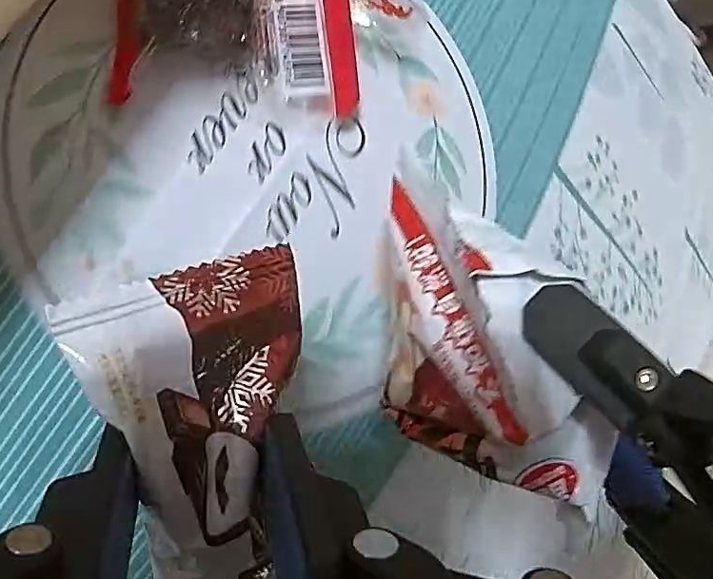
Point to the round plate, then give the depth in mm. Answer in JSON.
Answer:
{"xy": [24, 171], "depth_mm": 163}

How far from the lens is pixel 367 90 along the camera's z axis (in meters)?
0.227

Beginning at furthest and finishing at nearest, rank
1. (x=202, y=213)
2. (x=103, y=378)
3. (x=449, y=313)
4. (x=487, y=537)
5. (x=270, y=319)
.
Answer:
(x=487, y=537) > (x=202, y=213) > (x=449, y=313) > (x=270, y=319) > (x=103, y=378)

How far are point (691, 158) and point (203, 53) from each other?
0.347 m

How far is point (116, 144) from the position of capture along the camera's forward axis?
0.583 ft

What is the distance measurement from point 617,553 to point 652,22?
35.1 centimetres

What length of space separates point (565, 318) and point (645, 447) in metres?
0.038

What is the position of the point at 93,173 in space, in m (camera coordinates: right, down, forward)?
(-0.084, -0.038, 0.174)

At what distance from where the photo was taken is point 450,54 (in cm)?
24.9

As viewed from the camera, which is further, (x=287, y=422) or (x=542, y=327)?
(x=542, y=327)

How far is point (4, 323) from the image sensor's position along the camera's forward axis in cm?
16.1

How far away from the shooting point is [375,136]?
8.98 inches

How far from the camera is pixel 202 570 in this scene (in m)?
0.114

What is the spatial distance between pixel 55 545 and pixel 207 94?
163mm

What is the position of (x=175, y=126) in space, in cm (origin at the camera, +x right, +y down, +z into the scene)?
(-6.0, -5.6, 18.8)

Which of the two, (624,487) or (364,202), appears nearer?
(624,487)

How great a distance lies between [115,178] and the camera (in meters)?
0.178

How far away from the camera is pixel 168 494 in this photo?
0.347 ft
